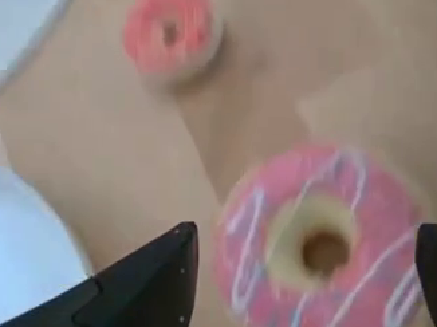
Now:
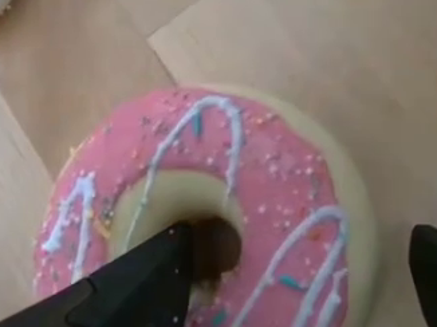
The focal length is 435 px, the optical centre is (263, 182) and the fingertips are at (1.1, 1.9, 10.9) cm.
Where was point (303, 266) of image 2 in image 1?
[397, 267]
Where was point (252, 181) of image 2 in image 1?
[368, 210]
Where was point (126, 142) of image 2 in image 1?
[288, 174]
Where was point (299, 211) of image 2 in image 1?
[397, 232]
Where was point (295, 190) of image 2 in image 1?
[396, 219]
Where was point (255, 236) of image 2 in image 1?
[366, 245]
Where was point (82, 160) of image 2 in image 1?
[256, 179]
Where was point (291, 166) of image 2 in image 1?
[394, 203]
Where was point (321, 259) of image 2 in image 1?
[409, 266]
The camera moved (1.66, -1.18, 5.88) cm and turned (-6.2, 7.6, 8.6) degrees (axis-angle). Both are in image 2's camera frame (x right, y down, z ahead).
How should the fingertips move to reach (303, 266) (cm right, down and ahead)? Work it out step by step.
Same point in image 1: (397, 267)
Lens distortion: small
Without the rotation = (397, 267) rotated by (6.2, -7.6, -8.6) degrees = (342, 201)
Shift in y = 201 - 266 = -65 px
Pixels from centre = 201 - 182 = 19 px
Depth = (focal length × move down - pixels from centre × move ahead) / shift = (435 × (-1.18) - 19 × 5.88) / (-65) = (-513.3 - 111.72) / (-65) = -625.02 / (-65) = 9.6 cm
Right of the camera = (x - centre x) × depth / focal length = (303 - 263) × 9.6 / 435 = 0.9 cm
Down from the camera = (y - centre y) × depth / focal length = (266 - 182) × 9.6 / 435 = 1.9 cm
From the fingertips = (right, down, depth) - fingertips = (0.9, 1.9, 9.6) - (1.1, 1.9, 10.9) = (-0.2, 0.0, -1.3) cm
Between the fingers? yes
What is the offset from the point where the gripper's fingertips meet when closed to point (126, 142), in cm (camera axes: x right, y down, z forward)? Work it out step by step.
Same point in image 1: (288, 174)
Lens distortion: small
Without the rotation = (288, 174) rotated by (6.2, -7.6, -8.6) degrees = (225, 127)
Shift in x = 225 - 126 = 99 px
Pixels from centre = 225 - 263 = -38 px
Depth = (focal length × move right - pixels from centre × move ahead) / shift = (435 × 1.66 - (-38) × 5.88) / 99 = (722.1 - (-223.44)) / 99 = 945.54 / 99 = 9.6 cm
Right of the camera = (x - centre x) × depth / focal length = (126 - 263) × 9.6 / 435 = -3.0 cm
Down from the camera = (y - centre y) × depth / focal length = (142 - 182) × 9.6 / 435 = -0.9 cm
From the fingertips = (right, down, depth) - fingertips = (-3.0, -0.9, 9.6) - (1.1, 1.9, 10.9) = (-4.1, -2.8, -1.3) cm
Between the fingers? no
